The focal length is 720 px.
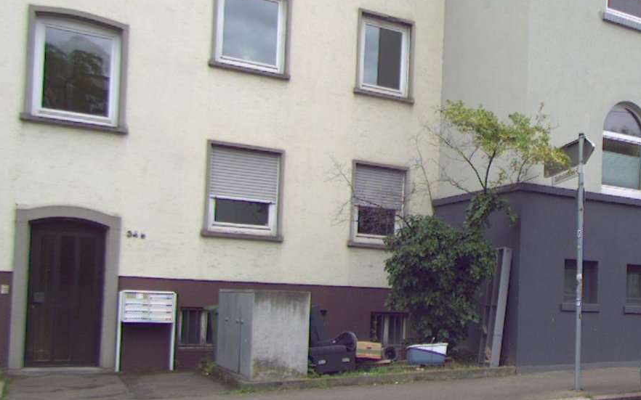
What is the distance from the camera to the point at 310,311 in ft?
36.5

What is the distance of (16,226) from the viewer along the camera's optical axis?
12.1 meters

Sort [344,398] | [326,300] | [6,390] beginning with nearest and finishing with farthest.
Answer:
[344,398] → [6,390] → [326,300]

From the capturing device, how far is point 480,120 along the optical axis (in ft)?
34.8

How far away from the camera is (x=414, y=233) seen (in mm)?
11313

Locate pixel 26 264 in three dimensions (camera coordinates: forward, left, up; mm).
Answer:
(12327, 4589, -1031)

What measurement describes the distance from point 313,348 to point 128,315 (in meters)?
3.43

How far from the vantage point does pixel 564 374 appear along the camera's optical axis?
35.4ft

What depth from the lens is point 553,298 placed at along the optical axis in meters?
12.0

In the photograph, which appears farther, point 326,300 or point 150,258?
point 326,300

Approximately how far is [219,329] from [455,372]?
3817mm

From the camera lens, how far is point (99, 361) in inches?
484

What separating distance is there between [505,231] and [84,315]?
23.6 ft

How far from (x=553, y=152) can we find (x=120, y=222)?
7.18m

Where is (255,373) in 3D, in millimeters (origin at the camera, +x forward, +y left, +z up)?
(10171, 900, -2342)

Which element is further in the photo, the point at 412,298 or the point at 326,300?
the point at 326,300

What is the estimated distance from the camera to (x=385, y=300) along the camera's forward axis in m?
11.9

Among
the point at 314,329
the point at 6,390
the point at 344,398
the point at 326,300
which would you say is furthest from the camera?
the point at 326,300

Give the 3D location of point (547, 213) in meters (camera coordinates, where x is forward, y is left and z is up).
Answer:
(12.05, -3.93, -0.21)

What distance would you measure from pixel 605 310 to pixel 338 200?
545 centimetres

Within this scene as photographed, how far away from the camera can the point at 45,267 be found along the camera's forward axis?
40.7 feet

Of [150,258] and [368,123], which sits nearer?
[150,258]

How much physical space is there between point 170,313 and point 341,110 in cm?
488
